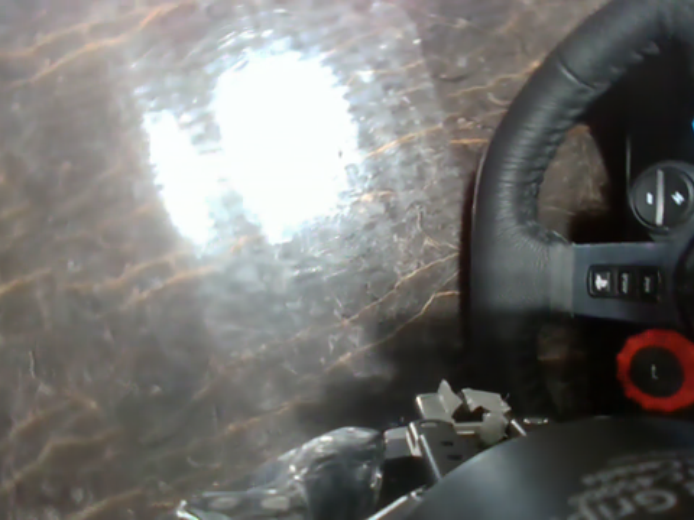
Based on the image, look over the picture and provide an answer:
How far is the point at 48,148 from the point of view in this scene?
401mm

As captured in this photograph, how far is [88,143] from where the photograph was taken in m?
0.402

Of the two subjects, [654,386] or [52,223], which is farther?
[52,223]

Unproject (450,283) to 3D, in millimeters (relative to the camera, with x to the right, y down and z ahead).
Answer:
(66, 15, 417)

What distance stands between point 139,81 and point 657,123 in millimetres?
291

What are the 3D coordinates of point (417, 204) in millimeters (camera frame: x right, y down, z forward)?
(44, -35, 413)

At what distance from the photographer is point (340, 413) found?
16.43 inches

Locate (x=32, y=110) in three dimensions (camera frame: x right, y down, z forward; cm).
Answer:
(-19.1, -9.1, 39.9)

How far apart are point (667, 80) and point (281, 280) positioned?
0.782ft

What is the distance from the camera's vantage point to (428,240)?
0.415 m

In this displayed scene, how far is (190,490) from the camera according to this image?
415 millimetres

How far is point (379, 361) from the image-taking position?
1.369 feet

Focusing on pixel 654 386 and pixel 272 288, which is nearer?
pixel 654 386

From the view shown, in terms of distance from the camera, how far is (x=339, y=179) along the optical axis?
410 millimetres

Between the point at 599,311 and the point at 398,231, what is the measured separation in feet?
0.472

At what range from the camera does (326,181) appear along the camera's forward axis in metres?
0.410

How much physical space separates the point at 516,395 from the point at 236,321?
0.177 metres

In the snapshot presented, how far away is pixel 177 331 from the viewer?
411mm

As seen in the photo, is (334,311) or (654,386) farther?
(334,311)

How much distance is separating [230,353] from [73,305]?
0.333 feet

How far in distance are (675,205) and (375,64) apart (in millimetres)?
202
